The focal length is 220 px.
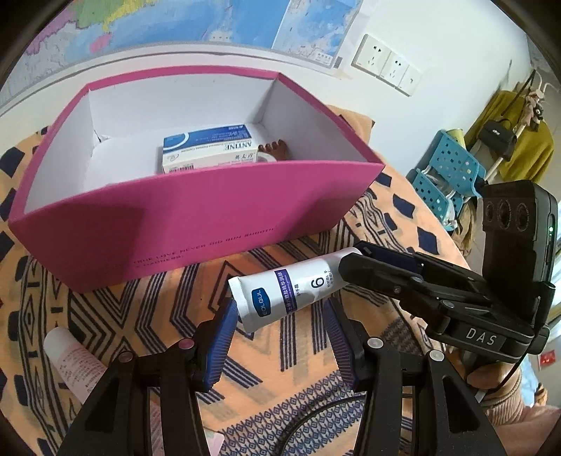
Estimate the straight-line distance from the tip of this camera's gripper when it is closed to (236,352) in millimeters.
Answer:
60

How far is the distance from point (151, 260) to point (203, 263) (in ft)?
0.166

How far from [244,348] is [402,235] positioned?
27.5cm

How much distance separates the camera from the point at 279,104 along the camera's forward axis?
279 mm

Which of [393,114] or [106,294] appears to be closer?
[106,294]

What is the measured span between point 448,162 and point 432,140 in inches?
4.35

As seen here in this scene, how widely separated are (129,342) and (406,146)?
0.860m

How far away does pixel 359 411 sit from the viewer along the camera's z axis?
14.1 cm

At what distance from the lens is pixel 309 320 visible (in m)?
0.182

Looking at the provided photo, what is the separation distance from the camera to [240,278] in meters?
0.125

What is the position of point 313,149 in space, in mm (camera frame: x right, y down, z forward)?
(40, -121, 248)

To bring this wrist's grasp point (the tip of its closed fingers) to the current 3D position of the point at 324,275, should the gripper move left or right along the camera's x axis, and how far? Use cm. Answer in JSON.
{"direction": "right", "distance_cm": 2.7}

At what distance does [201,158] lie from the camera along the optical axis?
8.05 inches

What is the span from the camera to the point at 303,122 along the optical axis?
0.819ft

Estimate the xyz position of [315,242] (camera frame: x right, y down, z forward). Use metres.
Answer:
(0.037, -0.004, 0.235)

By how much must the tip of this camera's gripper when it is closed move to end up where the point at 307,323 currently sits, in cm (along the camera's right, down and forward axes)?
(2.3, 3.2, 4.8)

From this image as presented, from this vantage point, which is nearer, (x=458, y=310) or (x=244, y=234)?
(x=458, y=310)

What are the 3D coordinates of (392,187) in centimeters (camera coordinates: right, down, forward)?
(22.1, -11.8, 37.8)

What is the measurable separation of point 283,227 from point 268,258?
34mm

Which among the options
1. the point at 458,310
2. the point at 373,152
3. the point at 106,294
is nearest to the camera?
the point at 458,310

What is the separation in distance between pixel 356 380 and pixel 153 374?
7.4 centimetres

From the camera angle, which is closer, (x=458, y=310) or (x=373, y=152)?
(x=458, y=310)

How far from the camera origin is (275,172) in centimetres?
12.3

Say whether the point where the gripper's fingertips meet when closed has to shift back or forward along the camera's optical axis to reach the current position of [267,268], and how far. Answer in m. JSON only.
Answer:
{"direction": "forward", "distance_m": 0.069}

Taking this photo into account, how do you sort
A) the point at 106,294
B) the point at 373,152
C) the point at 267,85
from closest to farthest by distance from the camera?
the point at 106,294 → the point at 373,152 → the point at 267,85

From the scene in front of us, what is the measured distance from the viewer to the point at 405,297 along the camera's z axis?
10.3cm

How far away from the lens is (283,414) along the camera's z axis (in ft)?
0.421
